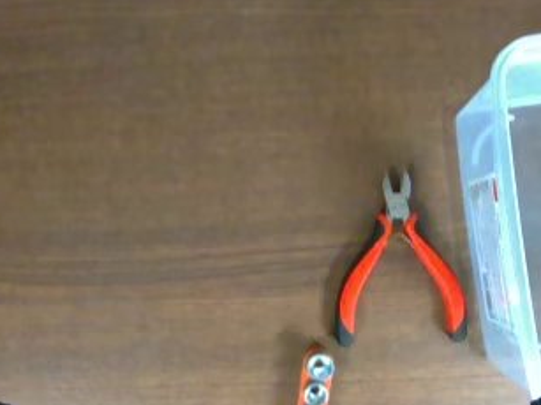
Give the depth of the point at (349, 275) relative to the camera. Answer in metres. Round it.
0.35 metres
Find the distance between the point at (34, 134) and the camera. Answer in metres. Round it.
0.37 metres
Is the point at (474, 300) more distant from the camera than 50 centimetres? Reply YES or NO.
NO
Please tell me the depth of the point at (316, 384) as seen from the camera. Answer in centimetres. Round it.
34 centimetres
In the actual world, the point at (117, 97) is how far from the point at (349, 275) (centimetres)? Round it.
19 centimetres
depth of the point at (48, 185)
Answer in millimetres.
367 millimetres
